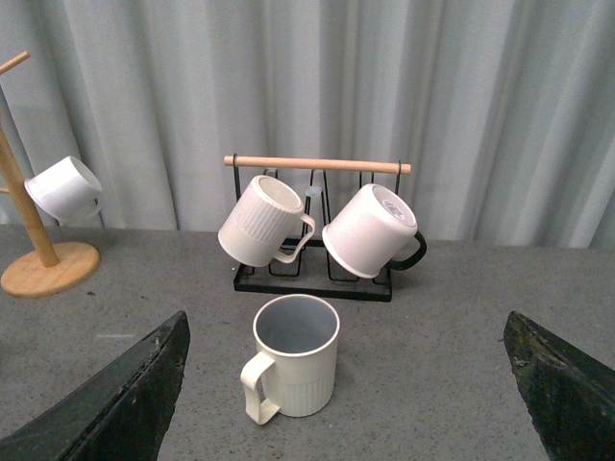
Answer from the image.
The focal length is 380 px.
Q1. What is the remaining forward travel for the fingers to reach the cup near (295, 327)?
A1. about 9.4 inches

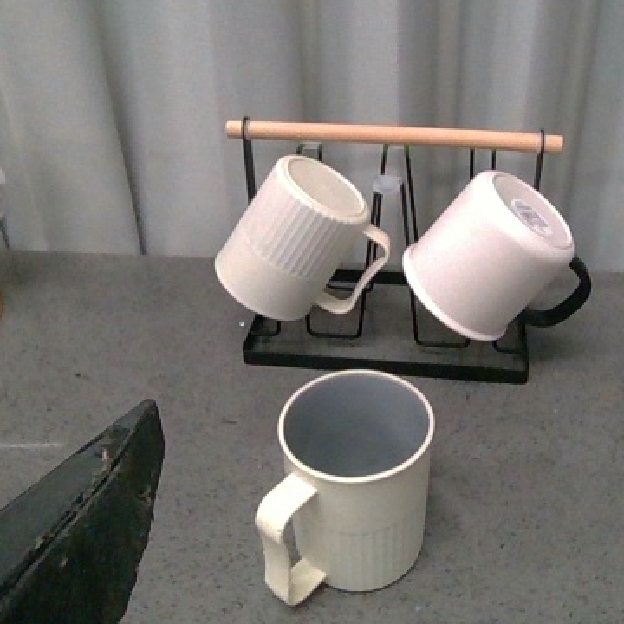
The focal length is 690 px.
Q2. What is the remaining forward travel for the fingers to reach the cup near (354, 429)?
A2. about 9.3 inches

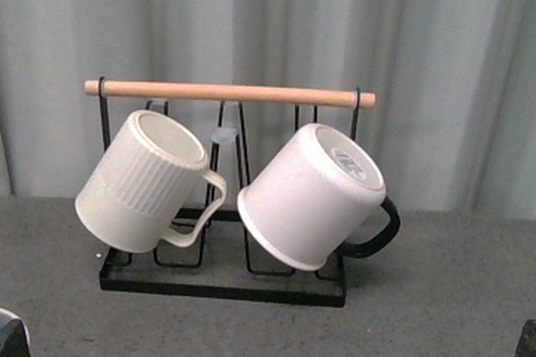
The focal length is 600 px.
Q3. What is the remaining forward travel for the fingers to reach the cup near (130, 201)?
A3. about 13.2 inches

